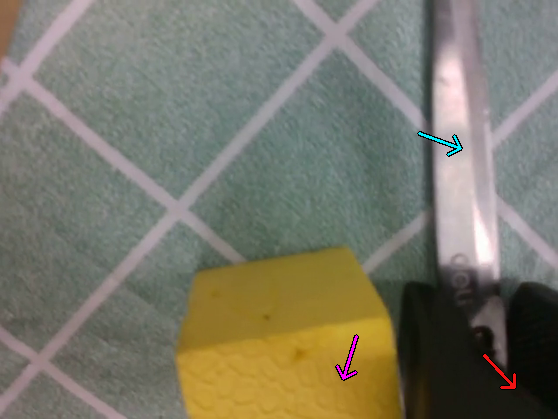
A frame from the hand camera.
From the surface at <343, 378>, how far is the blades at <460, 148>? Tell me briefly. Looks like 5.3 cm.
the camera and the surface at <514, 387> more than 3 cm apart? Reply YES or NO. YES
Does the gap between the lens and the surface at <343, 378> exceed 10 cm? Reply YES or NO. NO
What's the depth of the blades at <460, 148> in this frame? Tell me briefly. Its depth is about 10.5 cm.
